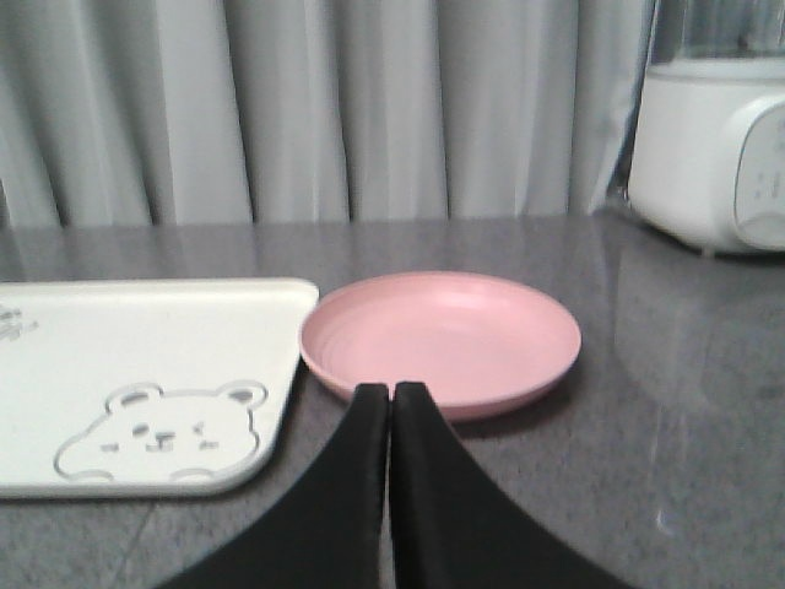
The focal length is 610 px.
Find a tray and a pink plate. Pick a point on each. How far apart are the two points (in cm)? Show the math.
Tray: pixel (145, 387), depth ≈ 41.3 cm
Pink plate: pixel (488, 342), depth ≈ 45.1 cm
Gap across the image ≈ 24.0 cm
Depth gap = 45.1 − 41.3 = 3.8 cm
Straight-line distance = √(gap across the image² + depth gap²) = √(24.0² + 3.8²) = 24.3 cm
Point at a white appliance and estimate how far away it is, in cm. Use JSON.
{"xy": [707, 174], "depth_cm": 58.4}
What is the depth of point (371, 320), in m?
0.484
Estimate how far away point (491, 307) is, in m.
0.493
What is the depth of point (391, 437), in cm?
9.9
